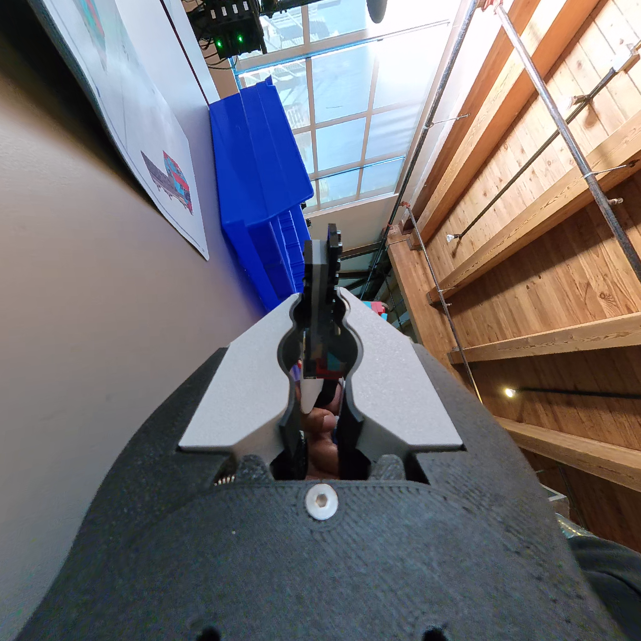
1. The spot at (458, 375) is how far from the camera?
approx. 193.8 inches
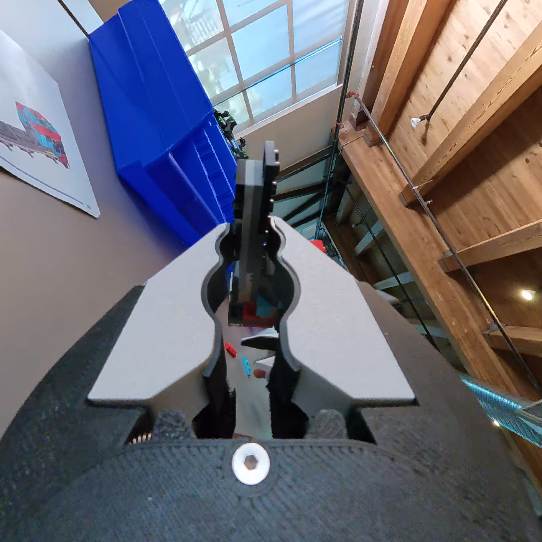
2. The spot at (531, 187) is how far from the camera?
approx. 125.3 inches
